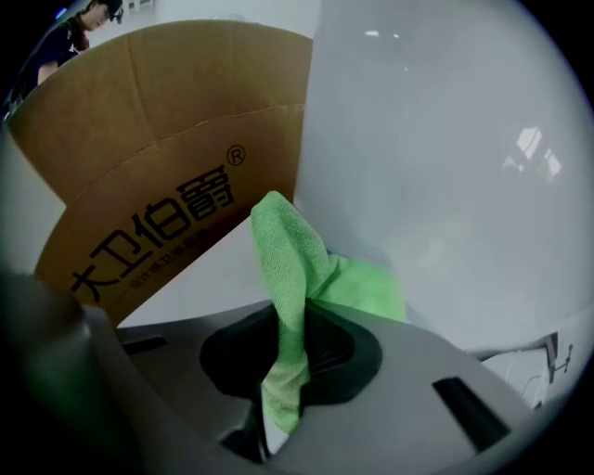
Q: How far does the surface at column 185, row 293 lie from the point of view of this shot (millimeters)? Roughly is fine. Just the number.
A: 117
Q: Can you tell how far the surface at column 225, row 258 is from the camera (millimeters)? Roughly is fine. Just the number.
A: 137
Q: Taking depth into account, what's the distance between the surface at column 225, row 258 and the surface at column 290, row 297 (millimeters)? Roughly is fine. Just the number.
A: 85
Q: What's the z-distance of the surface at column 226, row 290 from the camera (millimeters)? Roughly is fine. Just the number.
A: 121
